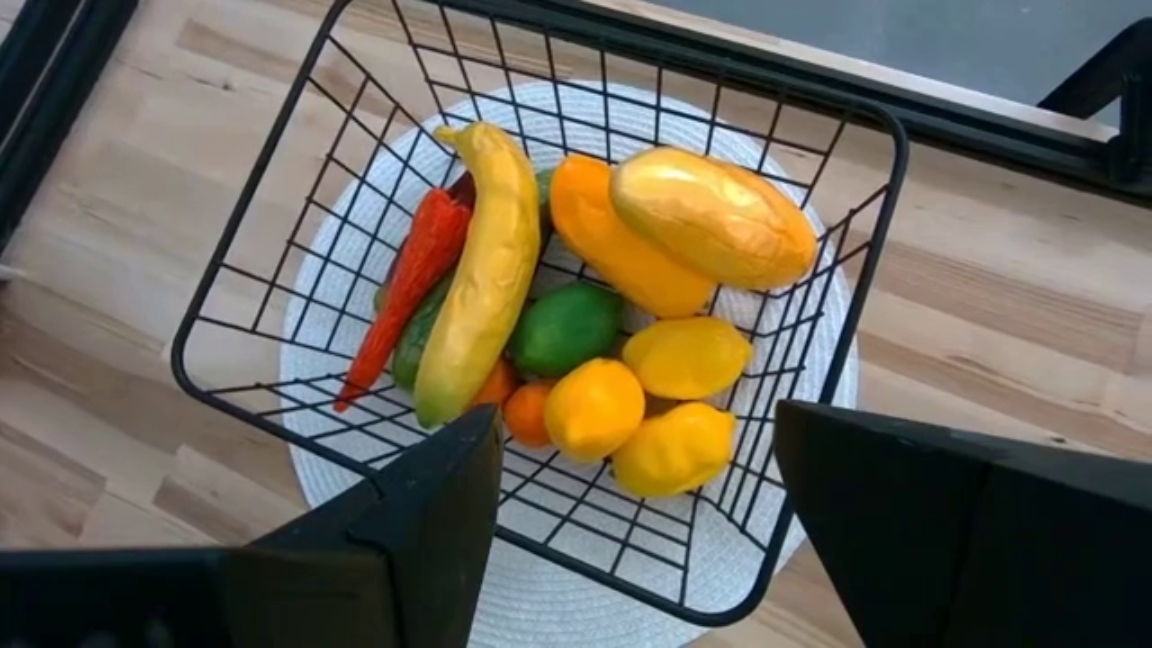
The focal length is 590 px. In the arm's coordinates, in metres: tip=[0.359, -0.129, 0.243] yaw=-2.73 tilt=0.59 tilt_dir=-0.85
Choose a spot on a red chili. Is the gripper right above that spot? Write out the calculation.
Red chili: pixel (405, 287)
Spot straight below the gripper: (686, 437)
Offset right in the image ≈ -0.156 m
Offset up in the image ≈ 0.085 m
Image right, in the arm's axes = (cos(yaw), sin(yaw)) = (cos(-2.73), sin(-2.73)) = (-0.916, -0.400)
Image up, in the arm's axes = (-sin(yaw), cos(yaw)) = (0.400, -0.916)
Move = offset right * image right + offset up * image up = -0.156 * (-0.916, -0.400) + 0.085 * (0.400, -0.916) = (0.177, -0.015) m
Goal = tip + move = (0.359, -0.129) + (0.177, -0.015) = (0.536, -0.144) m
Length of the move = sqrt(0.177^2 + (-0.015)^2) = 0.178 m
Lined up (within 0.02 m)? 0.178 >= 0.02, so no
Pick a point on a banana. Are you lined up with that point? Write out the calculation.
Banana: pixel (481, 270)
Spot straight below the gripper: (686, 437)
Offset right in the image ≈ -0.104 m
Offset up in the image ≈ 0.087 m
Image right, in the arm's axes = (cos(yaw), sin(yaw)) = (cos(-2.73), sin(-2.73)) = (-0.916, -0.400)
Image up, in the arm's axes = (-sin(yaw), cos(yaw)) = (0.400, -0.916)
Move = offset right * image right + offset up * image up = -0.104 * (-0.916, -0.400) + 0.087 * (0.400, -0.916) = (0.130, -0.038) m
Goal = tip + move = (0.359, -0.129) + (0.130, -0.038) = (0.489, -0.167) m
Length of the move = sqrt(0.130^2 + (-0.038)^2) = 0.135 m
Lined up (within 0.02 m)? 0.135 >= 0.02, so no
